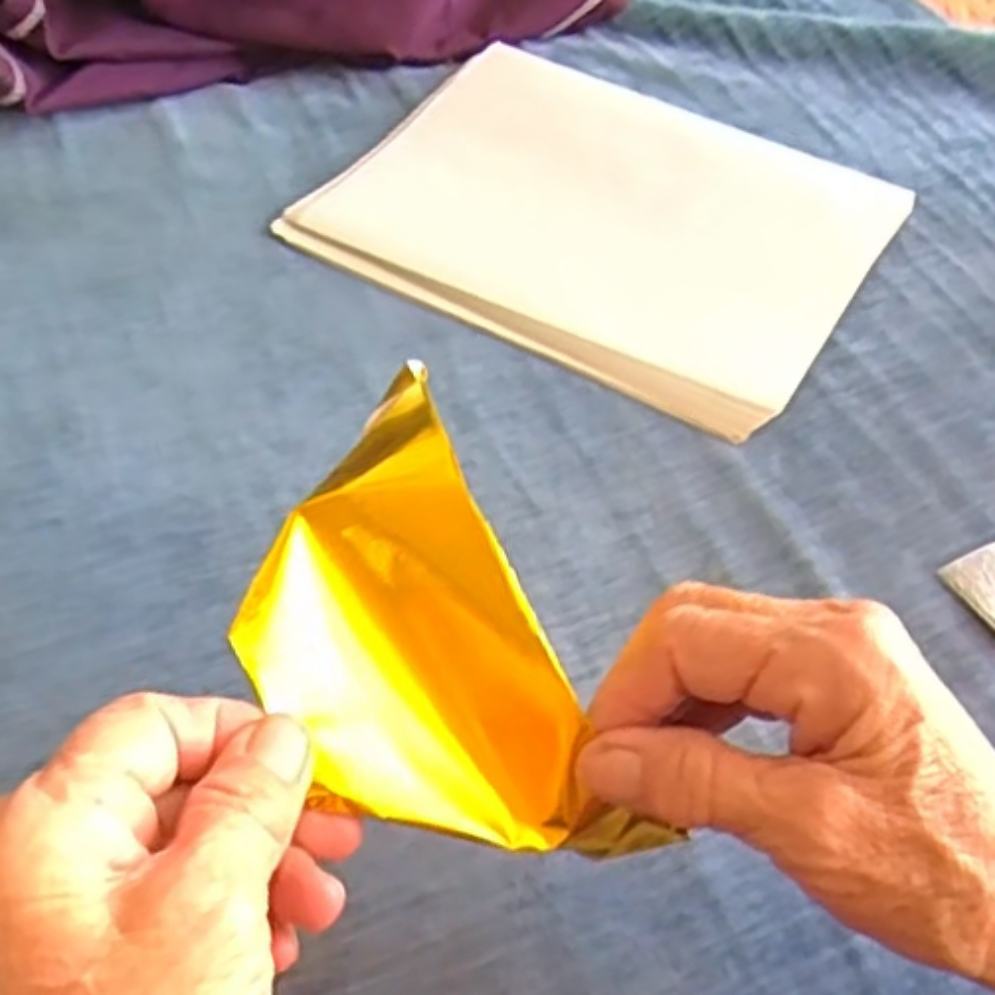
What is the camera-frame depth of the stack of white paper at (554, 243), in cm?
55.3
